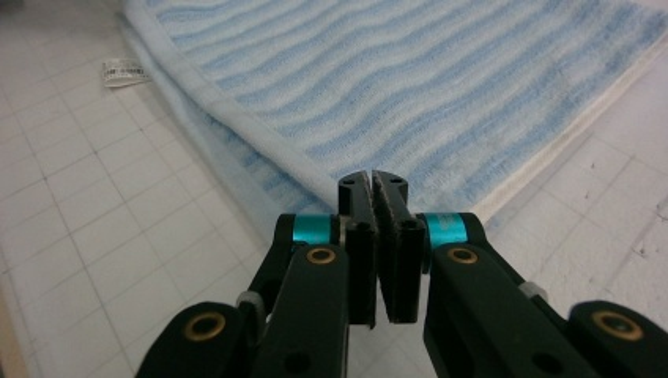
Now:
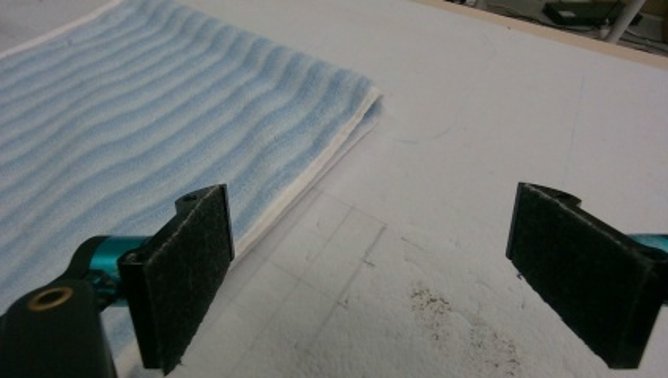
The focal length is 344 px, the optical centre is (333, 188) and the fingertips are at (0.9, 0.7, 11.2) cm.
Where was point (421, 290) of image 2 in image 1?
out of view
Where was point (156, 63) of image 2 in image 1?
out of view
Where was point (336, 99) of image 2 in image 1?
[626, 28]
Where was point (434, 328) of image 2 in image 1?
out of view
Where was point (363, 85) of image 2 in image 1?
[661, 17]
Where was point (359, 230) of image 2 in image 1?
[646, 182]
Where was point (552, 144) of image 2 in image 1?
out of view
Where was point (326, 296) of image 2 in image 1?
[618, 240]
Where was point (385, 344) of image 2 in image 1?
out of view
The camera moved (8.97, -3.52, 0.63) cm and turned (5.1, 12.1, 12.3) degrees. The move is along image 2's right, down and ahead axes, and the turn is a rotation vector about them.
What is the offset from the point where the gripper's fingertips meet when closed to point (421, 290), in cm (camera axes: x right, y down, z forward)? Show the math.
Same point in image 1: out of view, so can't triangulate
Estimated depth ≈ 15.2 cm
Right of the camera = (x − centre x) × depth ÷ focal length = (421 − 333) × 15.2 ÷ 344 = 3.9 cm
Down from the camera = (y − centre y) × depth ÷ focal length = (290 − 188) × 15.2 ÷ 344 = 4.5 cm
From the fingertips = (right, down, depth) − fingertips = (3.9, 4.5, 15.2) − (0.9, 0.7, 11.2) = (3.0, 3.8, 4.0) cm
Between the fingers? no
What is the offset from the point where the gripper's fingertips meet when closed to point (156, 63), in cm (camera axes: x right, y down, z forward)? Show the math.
Same point in image 1: out of view, so can't triangulate
Estimated depth ≈ 26.6 cm
Right of the camera ≈ -13.8 cm
Down from the camera ≈ -9.8 cm
From the fingertips = (right, down, depth) − fingertips = (-13.8, -9.8, 26.6) − (0.9, 0.7, 11.2) = (-14.7, -10.5, 15.4) cm
Between the fingers? no
